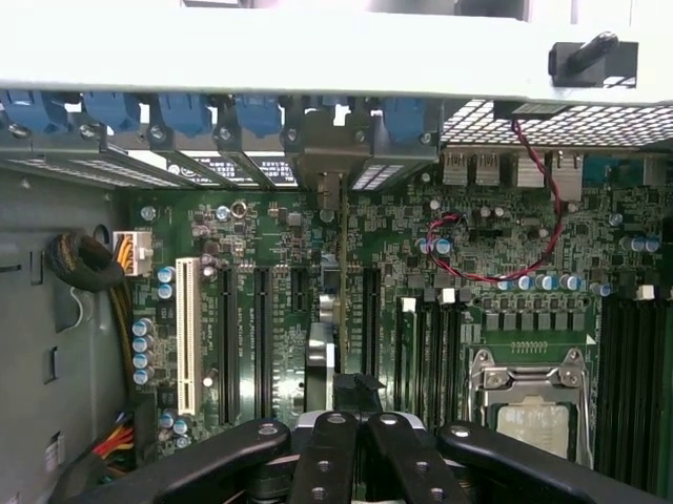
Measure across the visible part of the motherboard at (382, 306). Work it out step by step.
Real size: about 28.7 cm
Opposite edges: (134, 300), (627, 313)
Size in pixels = sqrt((627 - 134)^2 + (313 - 300)^2) = 493 px
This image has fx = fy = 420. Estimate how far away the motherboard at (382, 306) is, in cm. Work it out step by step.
Depth = focal length * real size / size in pixels = 420 * 28.7 / 493 = 24.5 cm
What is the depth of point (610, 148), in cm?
20.5
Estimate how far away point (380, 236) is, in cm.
23.8
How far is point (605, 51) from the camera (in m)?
0.08
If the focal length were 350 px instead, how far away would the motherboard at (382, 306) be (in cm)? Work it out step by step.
Depth = focal length * real size / size in pixels = 350 * 28.7 / 493 = 20.4 cm
